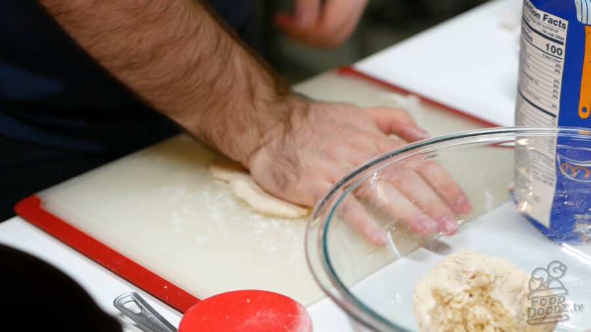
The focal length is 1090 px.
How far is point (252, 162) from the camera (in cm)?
105.7
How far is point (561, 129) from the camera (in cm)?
85.5
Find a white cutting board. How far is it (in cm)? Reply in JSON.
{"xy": [205, 210], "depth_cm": 101.6}
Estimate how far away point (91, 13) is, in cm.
99.1
